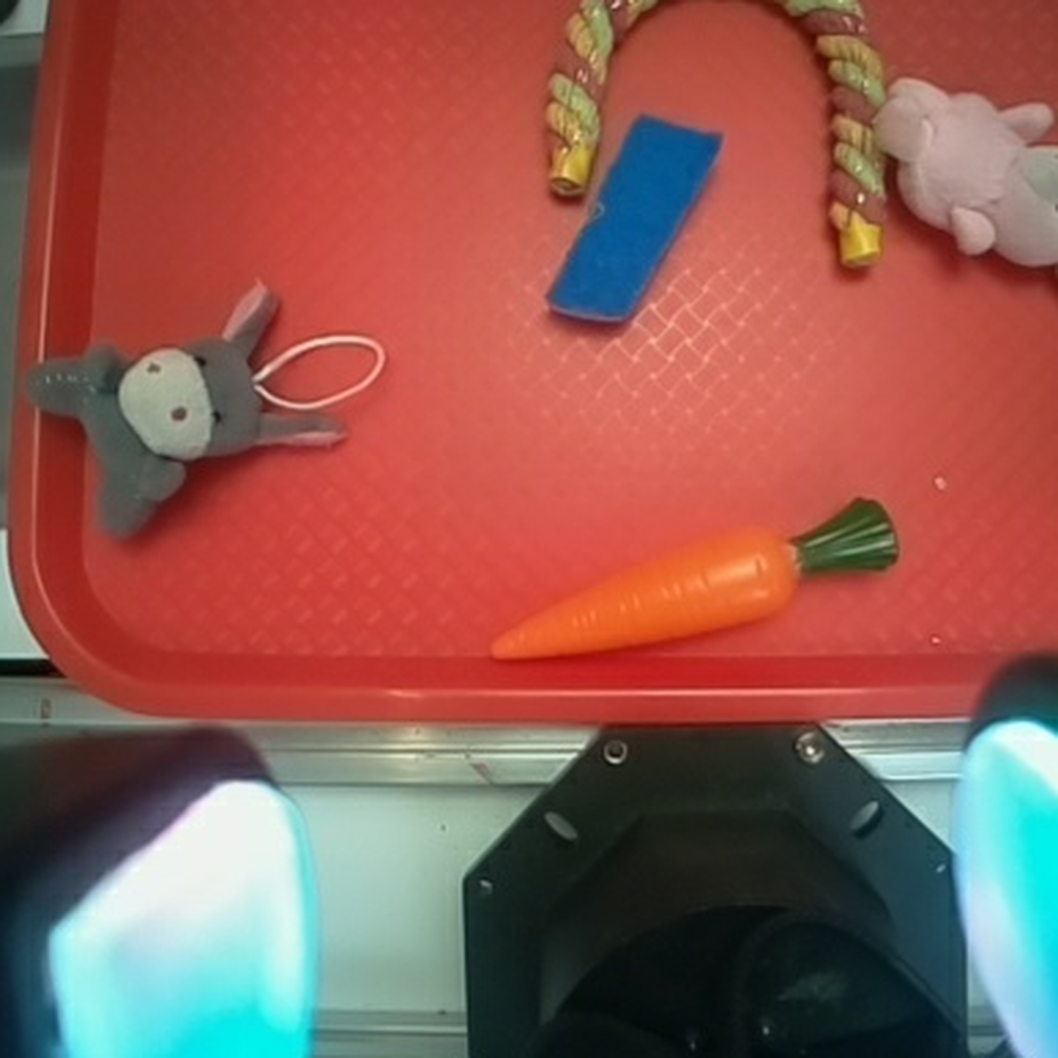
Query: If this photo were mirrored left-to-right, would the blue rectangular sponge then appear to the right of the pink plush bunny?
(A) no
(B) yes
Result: (B)
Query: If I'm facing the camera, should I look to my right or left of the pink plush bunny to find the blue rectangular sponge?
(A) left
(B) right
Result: (B)
